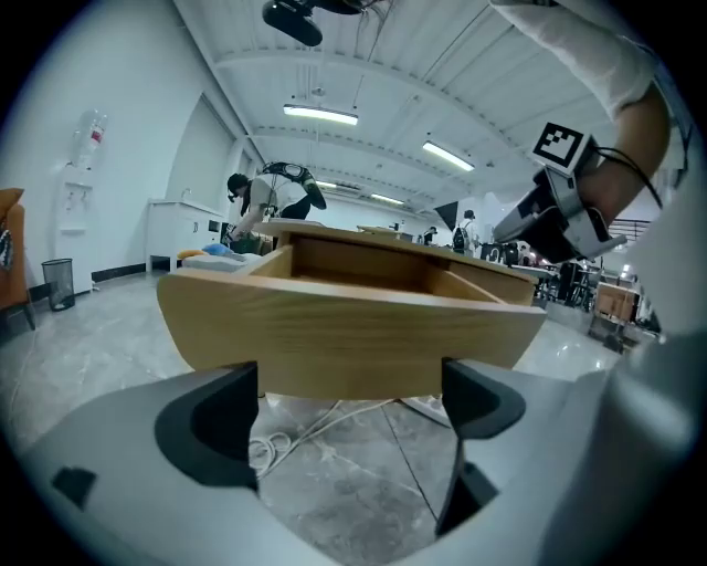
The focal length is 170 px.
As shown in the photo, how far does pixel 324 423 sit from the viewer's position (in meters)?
0.334

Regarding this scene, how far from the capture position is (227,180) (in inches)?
106.18

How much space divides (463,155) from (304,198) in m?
3.441

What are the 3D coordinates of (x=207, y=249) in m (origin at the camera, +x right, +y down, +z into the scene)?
(-1.654, -0.371, 1.536)

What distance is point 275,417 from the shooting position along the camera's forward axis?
1.061ft

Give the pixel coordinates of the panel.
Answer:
(355,321)

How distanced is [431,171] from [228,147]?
4626 millimetres

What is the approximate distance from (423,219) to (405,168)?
2.541 m

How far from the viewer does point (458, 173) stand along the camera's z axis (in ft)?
10.600

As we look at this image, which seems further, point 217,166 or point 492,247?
point 492,247

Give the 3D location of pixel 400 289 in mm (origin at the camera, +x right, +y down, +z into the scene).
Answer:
(108, 16, 365)

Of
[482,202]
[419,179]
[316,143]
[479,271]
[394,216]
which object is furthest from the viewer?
[394,216]

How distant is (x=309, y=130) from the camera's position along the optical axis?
274.0 centimetres

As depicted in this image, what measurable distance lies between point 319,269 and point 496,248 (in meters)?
4.267

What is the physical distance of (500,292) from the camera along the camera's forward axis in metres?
0.367

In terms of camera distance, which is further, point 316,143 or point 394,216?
point 394,216

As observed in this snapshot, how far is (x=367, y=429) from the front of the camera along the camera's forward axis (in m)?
0.333

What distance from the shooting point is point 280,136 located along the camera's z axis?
105.96 inches
